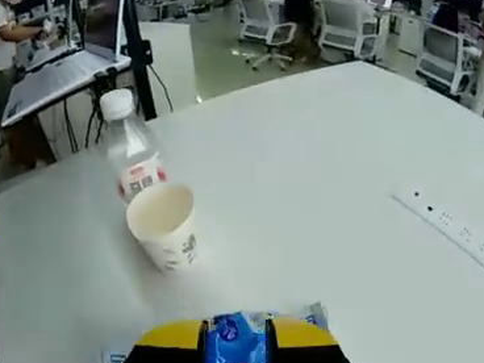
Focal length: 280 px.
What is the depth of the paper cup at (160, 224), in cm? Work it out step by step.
Real size ≈ 8.7 cm
Endpoints: (157, 184), (165, 269)
Apparent size = sqrt((165 - 157)^2 + (269 - 184)^2) = 85 px
Distance from the camera = focal length * real size / apparent size = 280 * 8.7 / 85 = 28.7 cm
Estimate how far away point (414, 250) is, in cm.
28.3
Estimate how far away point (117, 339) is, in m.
0.23
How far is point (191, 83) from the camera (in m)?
2.02
